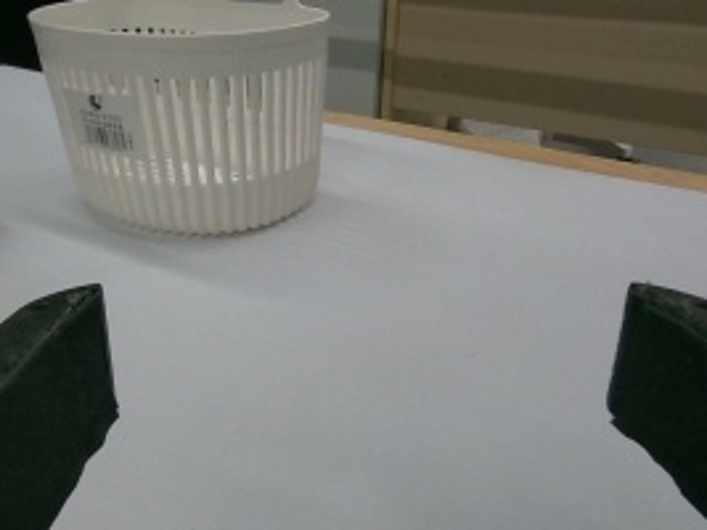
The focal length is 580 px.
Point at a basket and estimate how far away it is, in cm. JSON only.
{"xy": [186, 75], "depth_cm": 25.1}
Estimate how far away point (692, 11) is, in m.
1.135
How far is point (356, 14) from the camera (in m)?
1.441
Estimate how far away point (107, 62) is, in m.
0.254
